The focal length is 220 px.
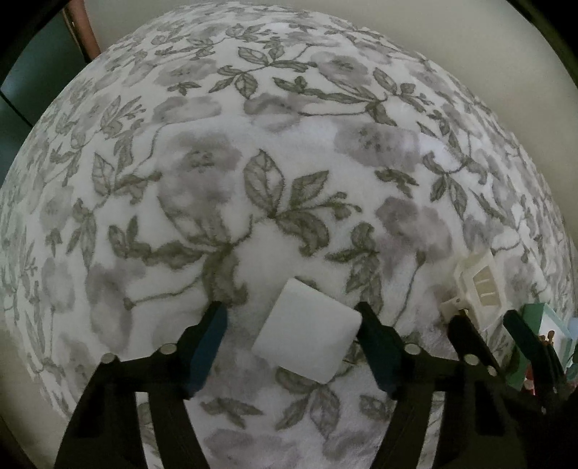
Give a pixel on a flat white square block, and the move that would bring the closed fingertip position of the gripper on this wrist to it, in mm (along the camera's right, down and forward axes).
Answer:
(307, 334), offset (10, 8, -26)

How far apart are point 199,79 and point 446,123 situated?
0.849 ft

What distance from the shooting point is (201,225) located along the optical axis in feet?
0.419

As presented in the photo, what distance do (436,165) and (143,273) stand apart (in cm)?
23.3

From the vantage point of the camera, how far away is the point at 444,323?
12.4 centimetres

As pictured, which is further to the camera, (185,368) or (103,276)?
(103,276)

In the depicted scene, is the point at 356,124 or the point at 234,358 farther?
the point at 356,124

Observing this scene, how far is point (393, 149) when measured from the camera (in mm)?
146

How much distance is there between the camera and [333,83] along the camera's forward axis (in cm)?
16.3

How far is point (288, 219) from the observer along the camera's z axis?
0.132m

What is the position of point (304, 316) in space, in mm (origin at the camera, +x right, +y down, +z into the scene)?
(8, 34, 107)

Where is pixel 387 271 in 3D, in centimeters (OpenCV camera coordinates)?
(6.2, 1.4, 12.9)

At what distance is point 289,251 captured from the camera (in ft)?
0.420

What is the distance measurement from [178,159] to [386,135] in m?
0.155

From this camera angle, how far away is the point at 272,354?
10.6cm

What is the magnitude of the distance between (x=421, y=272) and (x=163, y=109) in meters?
0.247

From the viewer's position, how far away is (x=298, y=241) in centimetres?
12.9

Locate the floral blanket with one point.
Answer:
[289, 162]

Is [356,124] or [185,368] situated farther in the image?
[356,124]
